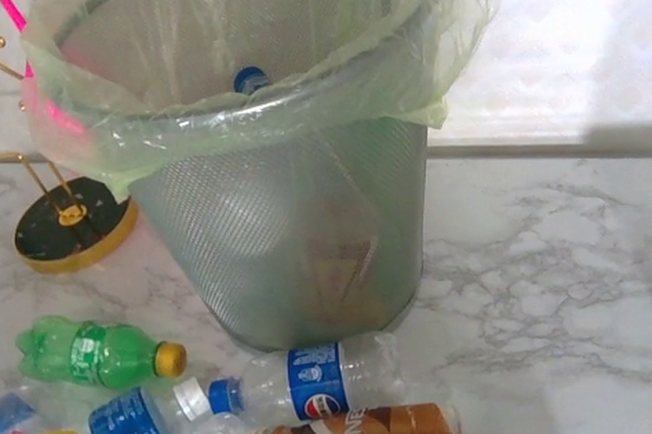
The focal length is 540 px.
A point one quarter of the way from the blue-capped bottle at column 295, row 386 toward the green bottle at column 115, row 356 lies on which side of the blue-capped bottle at column 295, row 386, right or left?
(A) right
(B) left
-> (B)
Keeping the green bottle at column 115, row 356 visible while masking the blue-capped bottle at column 295, row 386, from which side of the image should a card slide in: left or right?
(A) left
(B) right
-> (B)
